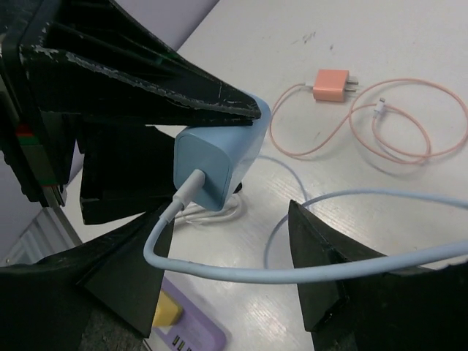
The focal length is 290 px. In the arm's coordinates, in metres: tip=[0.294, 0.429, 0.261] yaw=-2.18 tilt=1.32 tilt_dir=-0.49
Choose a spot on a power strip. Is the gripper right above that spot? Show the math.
Power strip: at (195, 334)
Going straight down, the gripper lands at: (229, 209)
Gap right in the picture ≈ -0.148 m
Gap up in the picture ≈ -0.081 m
Picture right, in the arm's axes = (cos(yaw), sin(yaw)) = (cos(-2.18), sin(-2.18)) = (-0.572, -0.820)
Picture up, in the arm's axes = (-sin(yaw), cos(yaw)) = (0.820, -0.572)
Move = gap right * picture right + gap up * picture up = -0.148 * (-0.572, -0.820) + (-0.081) * (0.820, -0.572) = (0.018, 0.168) m
Target = tip + move = (0.294, 0.429) + (0.018, 0.168) = (0.312, 0.597) m
Length of the move = sqrt(0.018^2 + 0.168^2) = 0.169 m
Lined up (within 0.02 m)? 0.169 >= 0.02, so no
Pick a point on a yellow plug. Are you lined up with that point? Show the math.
Yellow plug: at (167, 311)
Going straight down, the gripper lands at: (229, 209)
Gap right in the picture ≈ -0.169 m
Gap up in the picture ≈ -0.055 m
Picture right, in the arm's axes = (cos(yaw), sin(yaw)) = (cos(-2.18), sin(-2.18)) = (-0.572, -0.820)
Picture up, in the arm's axes = (-sin(yaw), cos(yaw)) = (0.820, -0.572)
Move = gap right * picture right + gap up * picture up = -0.169 * (-0.572, -0.820) + (-0.055) * (0.820, -0.572) = (0.052, 0.170) m
Target = tip + move = (0.294, 0.429) + (0.052, 0.170) = (0.346, 0.599) m
Length of the move = sqrt(0.052^2 + 0.170^2) = 0.178 m
Lined up (within 0.02 m)? 0.178 >= 0.02, so no
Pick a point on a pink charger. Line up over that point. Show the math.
Pink charger: at (333, 86)
Going straight down, the gripper lands at: (229, 209)
Gap right in the picture ≈ 0.053 m
Gap up in the picture ≈ 0.233 m
Picture right, in the arm's axes = (cos(yaw), sin(yaw)) = (cos(-2.18), sin(-2.18)) = (-0.572, -0.820)
Picture up, in the arm's axes = (-sin(yaw), cos(yaw)) = (0.820, -0.572)
Move = gap right * picture right + gap up * picture up = 0.053 * (-0.572, -0.820) + 0.233 * (0.820, -0.572) = (0.161, -0.177) m
Target = tip + move = (0.294, 0.429) + (0.161, -0.177) = (0.455, 0.252) m
Length of the move = sqrt(0.161^2 + (-0.177)^2) = 0.239 m
Lined up to begin with (within 0.02 m)? 0.239 >= 0.02, so no
